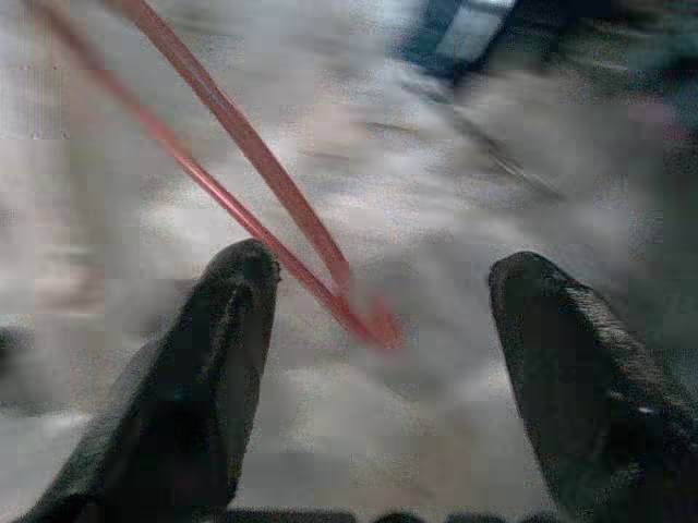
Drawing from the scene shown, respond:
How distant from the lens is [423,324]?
893 millimetres

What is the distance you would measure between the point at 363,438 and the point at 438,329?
260 millimetres

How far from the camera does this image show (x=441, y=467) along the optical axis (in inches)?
31.67

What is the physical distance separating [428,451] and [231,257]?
2.695 ft

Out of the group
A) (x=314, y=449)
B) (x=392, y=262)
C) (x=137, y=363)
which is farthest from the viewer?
(x=392, y=262)

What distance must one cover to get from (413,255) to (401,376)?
0.260m

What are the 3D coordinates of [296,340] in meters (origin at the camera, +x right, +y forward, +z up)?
(-0.096, 0.815, -0.151)

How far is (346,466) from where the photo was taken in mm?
772

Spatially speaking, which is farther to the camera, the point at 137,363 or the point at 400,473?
the point at 400,473

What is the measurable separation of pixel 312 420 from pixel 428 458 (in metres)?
0.224

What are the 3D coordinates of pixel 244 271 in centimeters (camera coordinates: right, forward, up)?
(-1.9, 8.3, -0.3)

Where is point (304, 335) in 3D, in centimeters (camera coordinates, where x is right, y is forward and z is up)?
(-8.1, 82.1, -14.2)

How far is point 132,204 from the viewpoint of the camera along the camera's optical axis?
0.833 metres

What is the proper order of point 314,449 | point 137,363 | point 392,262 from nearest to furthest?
point 137,363, point 314,449, point 392,262

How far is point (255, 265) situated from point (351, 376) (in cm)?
76.6

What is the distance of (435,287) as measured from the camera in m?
0.937

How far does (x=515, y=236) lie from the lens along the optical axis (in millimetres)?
1077

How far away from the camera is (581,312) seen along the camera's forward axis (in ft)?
0.234

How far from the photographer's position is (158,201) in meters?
0.846

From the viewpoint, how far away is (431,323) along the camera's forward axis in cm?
90.0

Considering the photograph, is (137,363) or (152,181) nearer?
(137,363)

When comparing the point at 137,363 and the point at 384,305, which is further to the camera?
the point at 384,305

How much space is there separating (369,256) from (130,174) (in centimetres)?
49.4
